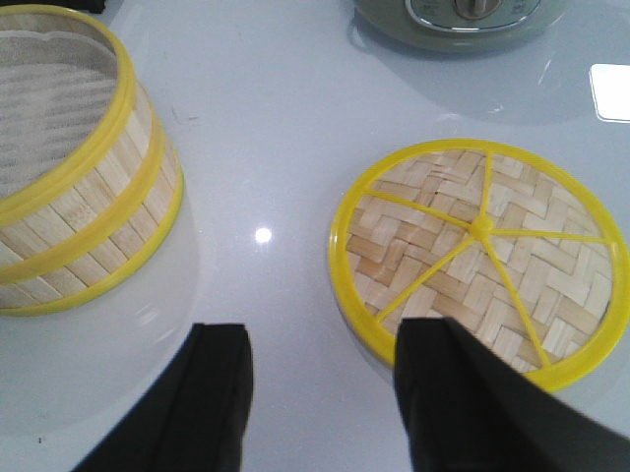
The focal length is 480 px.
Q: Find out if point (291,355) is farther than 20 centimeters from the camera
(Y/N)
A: Y
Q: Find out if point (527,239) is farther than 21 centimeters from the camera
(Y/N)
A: Y
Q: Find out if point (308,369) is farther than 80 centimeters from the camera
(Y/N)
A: N
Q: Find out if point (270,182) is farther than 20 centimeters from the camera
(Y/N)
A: Y
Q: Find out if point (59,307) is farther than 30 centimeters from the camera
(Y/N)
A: Y
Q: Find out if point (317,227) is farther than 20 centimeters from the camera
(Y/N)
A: Y
